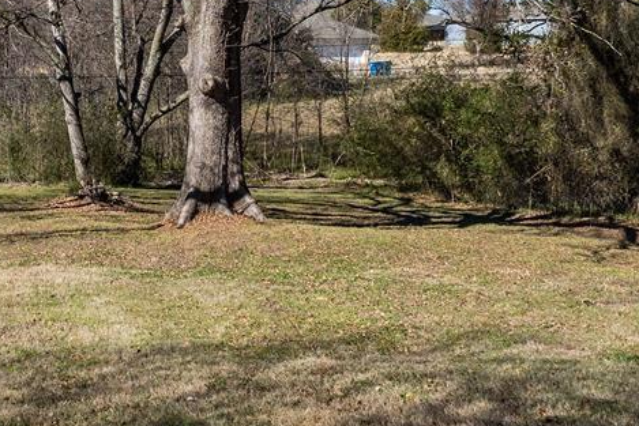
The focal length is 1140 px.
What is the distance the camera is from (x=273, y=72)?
853 inches

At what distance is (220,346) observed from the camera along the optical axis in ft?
27.7

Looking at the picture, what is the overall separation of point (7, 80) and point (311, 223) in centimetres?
918

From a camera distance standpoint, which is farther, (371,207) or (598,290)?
(371,207)

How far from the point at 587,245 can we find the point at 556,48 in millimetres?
4070

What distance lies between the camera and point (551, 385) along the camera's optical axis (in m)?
7.14

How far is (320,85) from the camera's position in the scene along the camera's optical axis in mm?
24095

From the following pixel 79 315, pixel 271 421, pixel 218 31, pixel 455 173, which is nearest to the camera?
pixel 271 421

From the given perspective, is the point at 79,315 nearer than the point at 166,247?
Yes

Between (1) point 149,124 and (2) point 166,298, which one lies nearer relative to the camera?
(2) point 166,298

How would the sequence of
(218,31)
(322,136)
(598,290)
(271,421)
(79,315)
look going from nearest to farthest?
(271,421)
(79,315)
(598,290)
(218,31)
(322,136)

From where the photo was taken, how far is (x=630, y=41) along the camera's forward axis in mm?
17713

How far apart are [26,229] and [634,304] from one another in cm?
837

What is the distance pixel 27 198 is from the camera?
20.1m

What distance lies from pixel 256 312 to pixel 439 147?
1145cm

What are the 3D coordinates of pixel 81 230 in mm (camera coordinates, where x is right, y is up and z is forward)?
(-3182, -243, 15029)

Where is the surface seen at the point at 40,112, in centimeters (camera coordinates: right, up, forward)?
(-557, 200, 2225)

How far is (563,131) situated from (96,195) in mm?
7668

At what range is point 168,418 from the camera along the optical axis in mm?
6229

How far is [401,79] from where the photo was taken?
21365mm

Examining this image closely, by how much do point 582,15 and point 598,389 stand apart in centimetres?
1087

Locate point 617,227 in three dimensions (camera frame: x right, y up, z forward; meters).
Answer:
(4.34, -0.20, 17.25)

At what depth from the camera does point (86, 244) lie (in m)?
13.8
